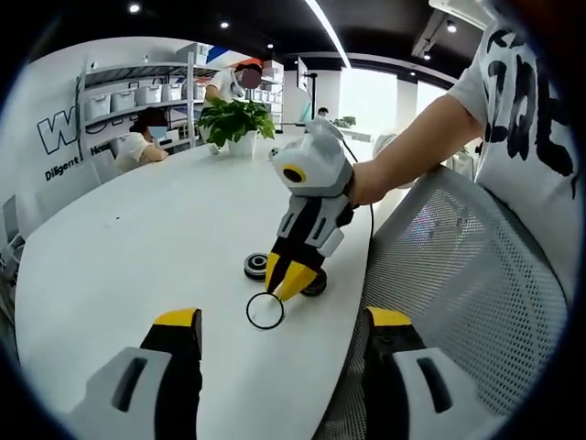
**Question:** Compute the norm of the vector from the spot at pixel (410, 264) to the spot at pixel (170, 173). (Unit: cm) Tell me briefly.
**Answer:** About 88.4 centimetres, straight-line.

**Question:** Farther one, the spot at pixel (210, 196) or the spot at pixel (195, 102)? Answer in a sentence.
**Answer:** I'd go with the spot at pixel (195, 102).

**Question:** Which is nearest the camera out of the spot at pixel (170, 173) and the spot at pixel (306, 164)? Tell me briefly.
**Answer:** Looks like the spot at pixel (306, 164).

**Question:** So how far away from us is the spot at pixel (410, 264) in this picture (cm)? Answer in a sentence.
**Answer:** The spot at pixel (410, 264) sits about 23.0 centimetres away.

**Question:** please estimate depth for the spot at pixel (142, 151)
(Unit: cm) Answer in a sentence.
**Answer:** The camera is 85.0 centimetres from the spot at pixel (142, 151).

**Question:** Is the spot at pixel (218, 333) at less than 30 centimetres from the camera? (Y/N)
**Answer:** Y.

